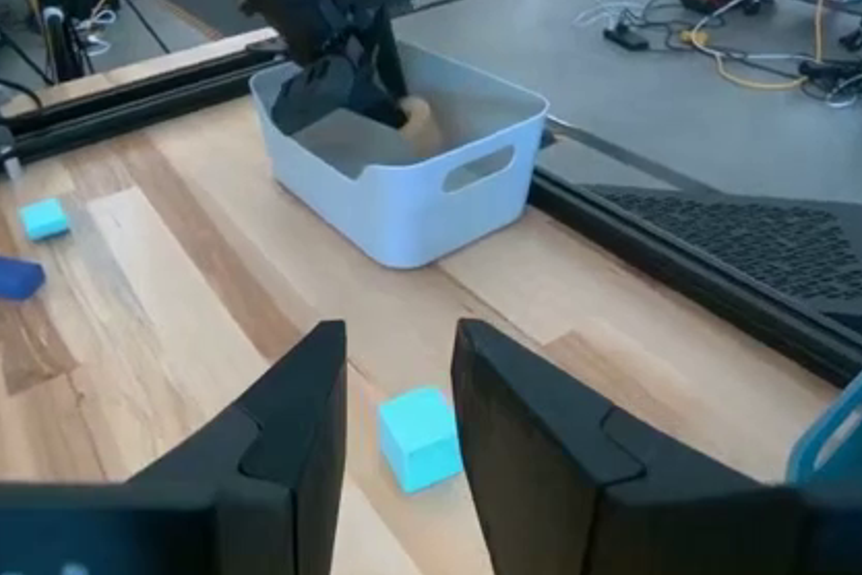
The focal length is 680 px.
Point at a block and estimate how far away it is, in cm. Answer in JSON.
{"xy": [416, 416], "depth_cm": 30.2}
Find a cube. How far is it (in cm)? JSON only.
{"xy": [44, 218], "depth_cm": 49.5}
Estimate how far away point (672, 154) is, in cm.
217.1
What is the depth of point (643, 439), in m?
0.067
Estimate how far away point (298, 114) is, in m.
0.474
